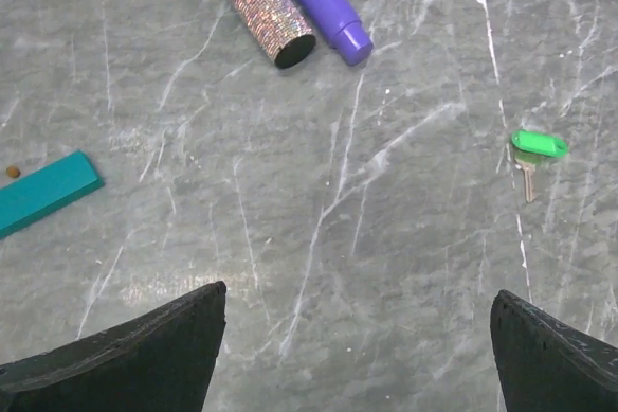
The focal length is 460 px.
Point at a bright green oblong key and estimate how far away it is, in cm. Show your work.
Position in the image: (530, 141)
Edge pixels: (511, 137), (567, 149)
Size in pixels = sqrt((567 - 511)^2 + (149 - 137)^2) = 57 px
Real size ≈ 5.0 cm
Depth = focal length * real size / size in pixels = 460 * 5.0 / 57 = 40.4 cm
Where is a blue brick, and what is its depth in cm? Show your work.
Position in the image: (25, 201)
Edge pixels: (27, 176), (46, 215)
Size in pixels = sqrt((46 - 27)^2 + (215 - 176)^2) = 43 px
Real size ≈ 2.8 cm
Depth = focal length * real size / size in pixels = 460 * 2.8 / 43 = 30.0 cm
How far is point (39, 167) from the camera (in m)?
0.32
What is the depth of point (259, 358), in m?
0.32
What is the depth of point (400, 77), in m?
0.38
